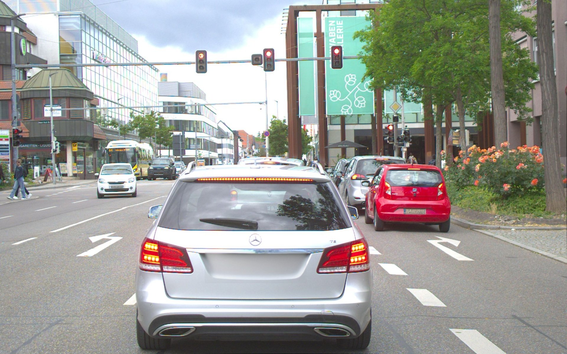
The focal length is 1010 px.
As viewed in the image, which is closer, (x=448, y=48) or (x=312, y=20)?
(x=448, y=48)

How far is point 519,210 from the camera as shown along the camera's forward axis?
2412 centimetres

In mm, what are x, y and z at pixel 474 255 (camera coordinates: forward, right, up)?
(16668, 3169, -1343)

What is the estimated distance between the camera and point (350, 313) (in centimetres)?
692

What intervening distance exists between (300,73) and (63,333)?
222 ft

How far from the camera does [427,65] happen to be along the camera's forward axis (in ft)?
107

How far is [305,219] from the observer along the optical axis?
712 cm

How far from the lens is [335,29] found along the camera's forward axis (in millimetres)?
75914

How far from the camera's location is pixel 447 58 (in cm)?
3254

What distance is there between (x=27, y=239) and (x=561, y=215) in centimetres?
1207

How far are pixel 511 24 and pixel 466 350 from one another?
28007mm

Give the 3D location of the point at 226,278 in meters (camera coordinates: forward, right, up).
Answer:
(6.99, -0.38, -0.72)

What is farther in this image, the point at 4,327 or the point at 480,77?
the point at 480,77

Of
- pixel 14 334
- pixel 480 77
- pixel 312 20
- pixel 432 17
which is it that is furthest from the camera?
pixel 312 20

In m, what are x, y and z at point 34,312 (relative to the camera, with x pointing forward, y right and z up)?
(10.15, -2.48, -1.39)

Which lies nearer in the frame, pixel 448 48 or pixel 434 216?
pixel 434 216

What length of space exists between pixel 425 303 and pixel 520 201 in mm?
15461

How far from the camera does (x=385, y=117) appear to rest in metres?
76.0

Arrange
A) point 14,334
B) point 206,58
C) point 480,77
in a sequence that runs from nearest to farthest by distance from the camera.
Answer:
point 14,334 < point 480,77 < point 206,58

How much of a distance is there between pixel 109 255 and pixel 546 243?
8.16m

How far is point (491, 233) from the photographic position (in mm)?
21382

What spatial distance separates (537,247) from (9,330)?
1139 cm

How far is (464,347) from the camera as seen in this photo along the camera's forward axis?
8.19m
